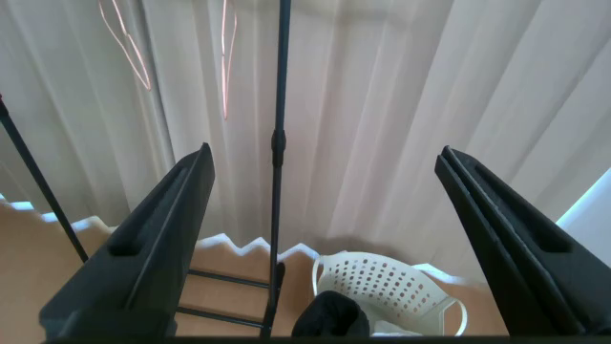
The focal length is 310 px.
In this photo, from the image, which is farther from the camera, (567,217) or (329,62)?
(567,217)

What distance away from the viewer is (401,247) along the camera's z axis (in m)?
1.33

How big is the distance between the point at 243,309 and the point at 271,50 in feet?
3.22

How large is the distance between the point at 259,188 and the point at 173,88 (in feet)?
1.63

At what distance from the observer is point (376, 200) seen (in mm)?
1160

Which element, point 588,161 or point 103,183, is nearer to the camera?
point 588,161

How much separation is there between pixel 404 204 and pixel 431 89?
462mm

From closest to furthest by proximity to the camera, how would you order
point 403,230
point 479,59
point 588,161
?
point 479,59 → point 588,161 → point 403,230

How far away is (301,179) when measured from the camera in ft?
3.75

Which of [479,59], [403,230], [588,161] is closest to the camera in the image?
[479,59]

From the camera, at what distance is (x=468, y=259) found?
1.34 meters

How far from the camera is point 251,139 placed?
108.2 centimetres

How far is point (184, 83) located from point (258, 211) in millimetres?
610

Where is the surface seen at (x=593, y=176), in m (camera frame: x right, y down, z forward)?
(0.928, 0.011, 0.973)

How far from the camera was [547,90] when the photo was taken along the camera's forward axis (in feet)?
2.67

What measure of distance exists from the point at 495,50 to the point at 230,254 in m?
1.25

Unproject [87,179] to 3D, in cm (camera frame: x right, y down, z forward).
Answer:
(-86.6, 2.6, 124.8)

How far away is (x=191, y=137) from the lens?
1.07 meters

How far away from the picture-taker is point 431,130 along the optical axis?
0.93 m

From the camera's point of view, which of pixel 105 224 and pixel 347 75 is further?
pixel 105 224

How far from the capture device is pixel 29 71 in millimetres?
965

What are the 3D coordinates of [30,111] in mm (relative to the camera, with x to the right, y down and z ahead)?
(-947, -214, 1075)

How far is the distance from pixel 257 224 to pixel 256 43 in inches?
31.00
